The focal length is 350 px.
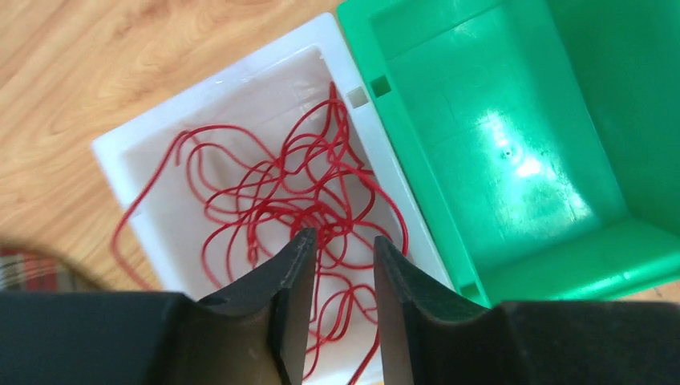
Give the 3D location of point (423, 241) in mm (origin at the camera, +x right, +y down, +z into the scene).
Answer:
(31, 18, 140)

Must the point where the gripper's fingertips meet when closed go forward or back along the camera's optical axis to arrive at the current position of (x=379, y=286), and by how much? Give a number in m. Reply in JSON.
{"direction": "back", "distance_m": 0.043}

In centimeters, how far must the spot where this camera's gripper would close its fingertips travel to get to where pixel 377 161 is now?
3.6

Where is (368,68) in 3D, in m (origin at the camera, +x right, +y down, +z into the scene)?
(0.009, -0.049, 0.133)

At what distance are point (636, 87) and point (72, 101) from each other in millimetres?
330

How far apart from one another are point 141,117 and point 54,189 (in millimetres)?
157

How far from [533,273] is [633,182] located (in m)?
0.072

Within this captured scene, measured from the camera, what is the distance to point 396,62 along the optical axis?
20.3 cm

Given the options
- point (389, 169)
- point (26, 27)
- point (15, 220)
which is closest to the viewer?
point (389, 169)

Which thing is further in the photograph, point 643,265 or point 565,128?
point 565,128

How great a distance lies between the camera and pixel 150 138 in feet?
0.493

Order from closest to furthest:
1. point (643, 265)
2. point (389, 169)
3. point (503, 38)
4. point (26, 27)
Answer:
point (389, 169)
point (643, 265)
point (503, 38)
point (26, 27)

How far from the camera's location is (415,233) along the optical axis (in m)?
0.141

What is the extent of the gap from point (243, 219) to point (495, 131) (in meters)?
0.155

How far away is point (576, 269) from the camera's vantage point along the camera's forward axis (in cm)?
18.0

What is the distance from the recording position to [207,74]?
221mm

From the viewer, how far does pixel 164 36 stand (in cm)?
22.1

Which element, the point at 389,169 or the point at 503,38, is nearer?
the point at 389,169

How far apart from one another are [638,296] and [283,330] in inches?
9.30

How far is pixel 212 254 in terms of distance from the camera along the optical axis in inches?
6.81

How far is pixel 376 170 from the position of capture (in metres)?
0.139

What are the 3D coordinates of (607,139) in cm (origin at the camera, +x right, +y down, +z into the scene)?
(14.5, -3.1, 18.9)

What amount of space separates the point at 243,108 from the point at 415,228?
10.2cm

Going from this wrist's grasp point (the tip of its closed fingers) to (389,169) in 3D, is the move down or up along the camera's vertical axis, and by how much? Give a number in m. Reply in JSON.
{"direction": "up", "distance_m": 0.029}

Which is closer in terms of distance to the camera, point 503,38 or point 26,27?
point 503,38

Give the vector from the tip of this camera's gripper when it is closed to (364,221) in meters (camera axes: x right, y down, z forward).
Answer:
(0.012, -0.003, 0.064)

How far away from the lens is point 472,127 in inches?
8.01
